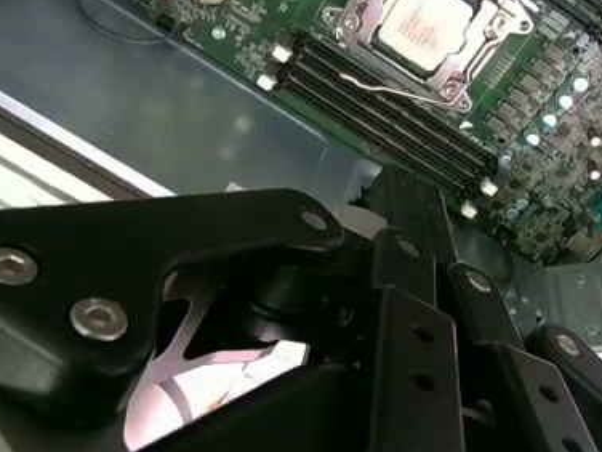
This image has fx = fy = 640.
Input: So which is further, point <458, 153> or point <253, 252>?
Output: point <458, 153>
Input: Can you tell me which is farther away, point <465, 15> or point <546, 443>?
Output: point <465, 15>
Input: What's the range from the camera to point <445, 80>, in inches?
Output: 14.4
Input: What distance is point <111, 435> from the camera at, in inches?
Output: 3.0
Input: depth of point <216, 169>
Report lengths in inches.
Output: 12.8
